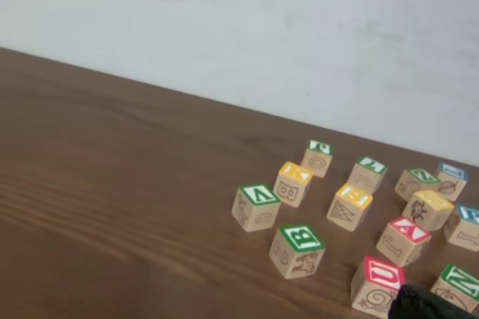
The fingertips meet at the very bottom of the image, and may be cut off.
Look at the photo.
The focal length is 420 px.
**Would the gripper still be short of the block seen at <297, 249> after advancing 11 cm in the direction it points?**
Yes.

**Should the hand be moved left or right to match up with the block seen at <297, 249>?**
right

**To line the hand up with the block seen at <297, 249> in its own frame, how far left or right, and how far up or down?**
8.4 cm right, 13.3 cm down.

